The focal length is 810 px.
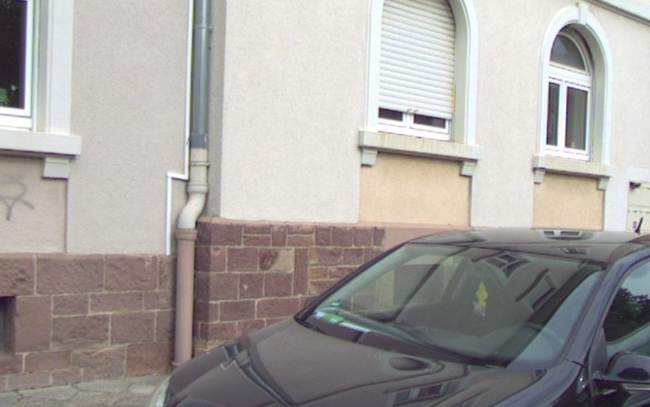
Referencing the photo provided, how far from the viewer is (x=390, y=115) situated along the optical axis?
8306mm

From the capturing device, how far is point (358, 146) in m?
7.67

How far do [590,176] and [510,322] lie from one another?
669 cm

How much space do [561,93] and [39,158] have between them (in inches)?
276

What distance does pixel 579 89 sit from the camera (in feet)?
37.1

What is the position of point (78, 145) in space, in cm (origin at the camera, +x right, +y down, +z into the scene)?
(-182, -41, 582)

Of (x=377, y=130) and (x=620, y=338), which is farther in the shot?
(x=377, y=130)

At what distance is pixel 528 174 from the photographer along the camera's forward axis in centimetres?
976

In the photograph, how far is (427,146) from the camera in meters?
8.24

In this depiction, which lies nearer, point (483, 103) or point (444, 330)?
point (444, 330)

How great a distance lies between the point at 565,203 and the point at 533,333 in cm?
621

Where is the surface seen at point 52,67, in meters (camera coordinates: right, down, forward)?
(-1.97, -0.94, 5.69)

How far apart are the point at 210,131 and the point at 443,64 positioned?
318 cm

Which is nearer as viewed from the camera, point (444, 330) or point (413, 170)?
point (444, 330)

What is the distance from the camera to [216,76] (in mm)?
6597

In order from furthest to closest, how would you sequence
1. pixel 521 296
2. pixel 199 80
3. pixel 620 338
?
1. pixel 199 80
2. pixel 521 296
3. pixel 620 338

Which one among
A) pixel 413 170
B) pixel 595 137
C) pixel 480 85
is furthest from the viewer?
pixel 595 137

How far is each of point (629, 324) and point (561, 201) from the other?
638cm

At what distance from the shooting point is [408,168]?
27.0ft

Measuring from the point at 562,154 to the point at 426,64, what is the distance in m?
2.52

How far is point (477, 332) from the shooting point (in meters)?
4.76

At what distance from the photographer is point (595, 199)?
36.0ft

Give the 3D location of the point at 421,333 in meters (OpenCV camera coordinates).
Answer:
(0.56, 0.74, 4.82)
